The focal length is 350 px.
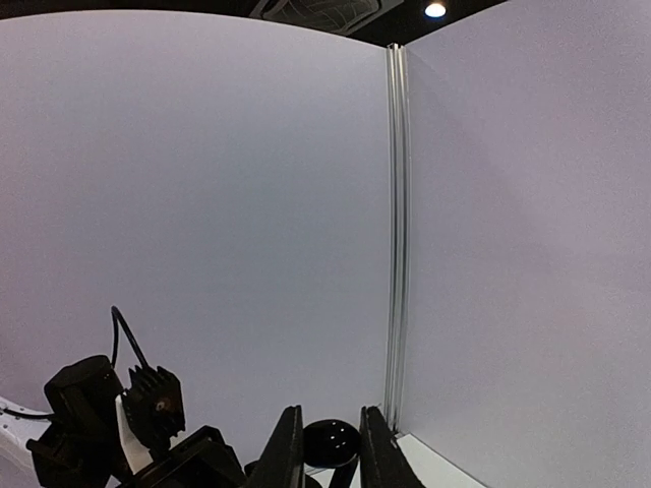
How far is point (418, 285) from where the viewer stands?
2.400 ft

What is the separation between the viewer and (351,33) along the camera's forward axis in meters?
2.623

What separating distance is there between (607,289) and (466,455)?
469 millimetres

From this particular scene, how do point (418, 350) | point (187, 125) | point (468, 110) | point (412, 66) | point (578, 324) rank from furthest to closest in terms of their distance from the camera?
1. point (418, 350)
2. point (412, 66)
3. point (468, 110)
4. point (187, 125)
5. point (578, 324)

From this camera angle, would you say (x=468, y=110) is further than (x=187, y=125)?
Yes

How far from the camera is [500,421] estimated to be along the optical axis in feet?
1.769

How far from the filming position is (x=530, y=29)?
42.1cm

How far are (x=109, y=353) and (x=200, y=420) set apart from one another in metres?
0.216

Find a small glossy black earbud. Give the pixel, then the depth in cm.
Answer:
(333, 442), 8.7 cm

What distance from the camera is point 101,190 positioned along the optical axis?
0.460 m

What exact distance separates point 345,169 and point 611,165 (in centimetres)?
48.3

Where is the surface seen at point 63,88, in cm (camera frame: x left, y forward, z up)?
(42.1, 40.4, 24.6)

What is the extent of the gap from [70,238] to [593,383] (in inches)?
32.94

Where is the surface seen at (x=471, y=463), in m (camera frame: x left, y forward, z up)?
(-0.309, 0.594, -0.471)

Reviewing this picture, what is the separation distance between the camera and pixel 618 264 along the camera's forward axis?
0.360 metres

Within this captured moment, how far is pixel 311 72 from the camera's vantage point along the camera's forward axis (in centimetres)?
62.3

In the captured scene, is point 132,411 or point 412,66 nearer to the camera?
point 132,411

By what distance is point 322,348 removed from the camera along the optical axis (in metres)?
0.697
